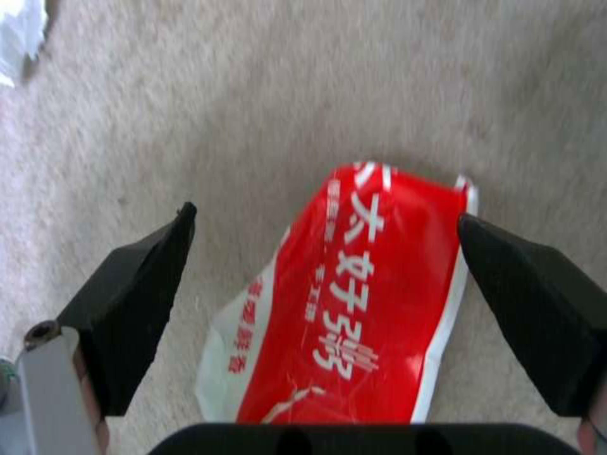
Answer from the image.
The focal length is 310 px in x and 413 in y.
Is the point at [488, 233] farther from the camera than the point at [391, 79]?
no
Is it the point at [501, 378] or the point at [364, 89] that's closer to the camera?
the point at [501, 378]
Any idea how far the point at [506, 252] is from the point at [364, 89]? A rough figure will do.
4in
the depth at the point at [506, 252]? A rough figure will do.
4in
How far away does the point at [403, 33] sit from the point where this was shot? A rough figure will do.
7in
I'm wondering how far the point at [482, 243] is from the point at [501, 378]. A rough figure will do.
3in
